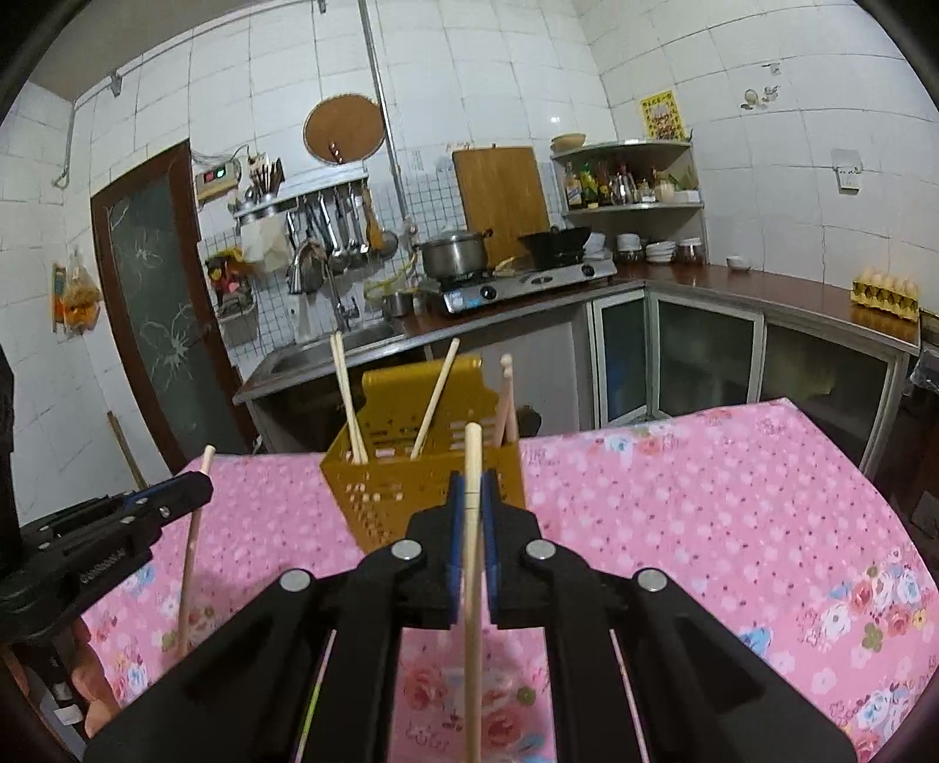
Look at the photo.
The nearer to the camera, of the kitchen counter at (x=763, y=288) and the yellow slotted holder, is the yellow slotted holder.
The picture puts the stove at a depth of 1.205 m.
The pot sits 1.226 m from the camera.
